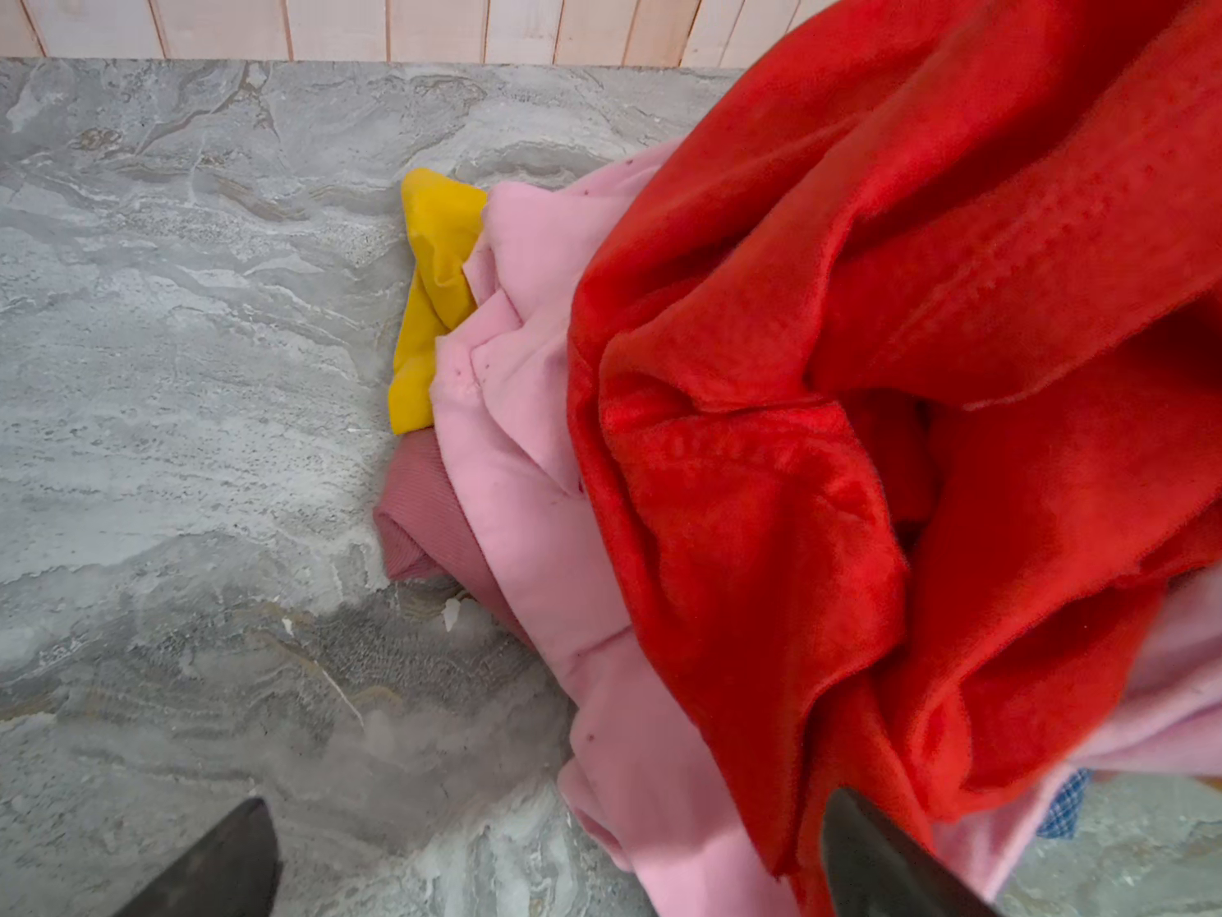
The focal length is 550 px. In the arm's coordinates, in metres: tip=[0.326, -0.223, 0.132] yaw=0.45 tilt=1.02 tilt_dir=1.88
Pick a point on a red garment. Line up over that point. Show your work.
Red garment: pixel (1081, 323)
Spot straight below the gripper: (470, 842)
Error right in the picture ~ 0.069 m
Error up in the picture ~ 0.060 m
Picture right, in the arm's axes = (cos(yaw), sin(yaw)) = (cos(0.45), sin(0.45)) = (0.900, 0.435)
Picture up, in the arm's axes = (-sin(yaw), cos(yaw)) = (-0.435, 0.900)
Move = error right * picture right + error up * picture up = 0.069 * (0.900, 0.435) + 0.060 * (-0.435, 0.900) = (0.036, 0.084) m
Goal = tip + move = (0.326, -0.223) + (0.036, 0.084) = (0.362, -0.139) m
Length of the move = sqrt(0.036**2 + 0.084**2) = 0.091 m
Already lined up (within 0.02 m)? 0.091 >= 0.02, so no
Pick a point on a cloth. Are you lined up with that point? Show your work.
Cloth: pixel (642, 785)
Spot straight below the gripper: (470, 842)
Error right in the picture ~ 0.049 m
Error up in the picture ~ 0.013 m
Picture right, in the arm's axes = (cos(yaw), sin(yaw)) = (cos(0.45), sin(0.45)) = (0.900, 0.435)
Picture up, in the arm's axes = (-sin(yaw), cos(yaw)) = (-0.435, 0.900)
Move = error right * picture right + error up * picture up = 0.049 * (0.900, 0.435) + 0.013 * (-0.435, 0.900) = (0.038, 0.033) m
Goal = tip + move = (0.326, -0.223) + (0.038, 0.033) = (0.364, -0.190) m
Length of the move = sqrt(0.038**2 + 0.033**2) = 0.050 m
Lined up (within 0.02 m)? 0.050 >= 0.02, so no
